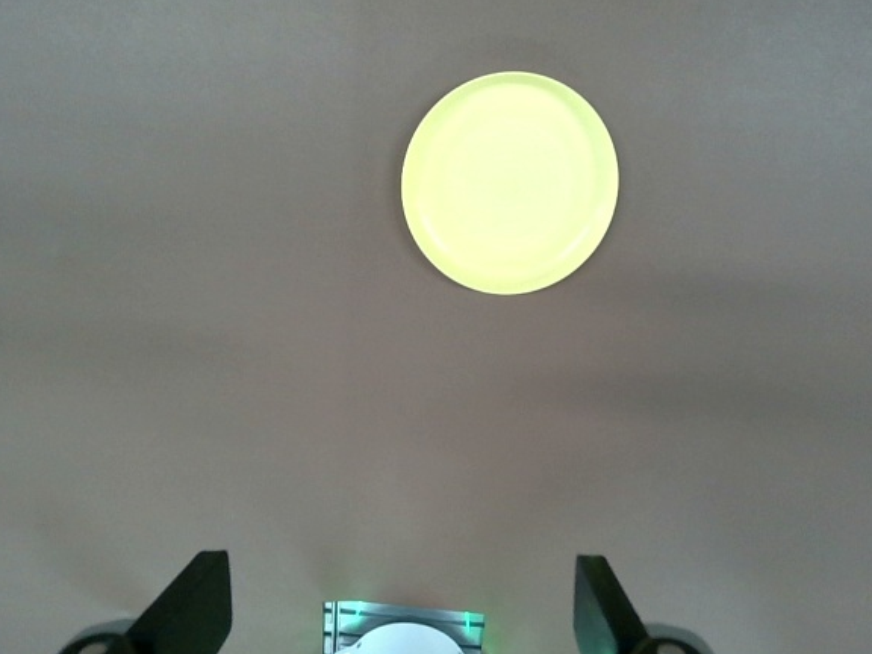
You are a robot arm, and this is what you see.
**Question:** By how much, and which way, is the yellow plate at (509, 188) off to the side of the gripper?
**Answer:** 69 mm to the right

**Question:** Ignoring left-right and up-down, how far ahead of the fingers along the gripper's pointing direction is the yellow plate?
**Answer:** 371 mm

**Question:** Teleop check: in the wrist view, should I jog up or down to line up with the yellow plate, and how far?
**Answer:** 165 mm up

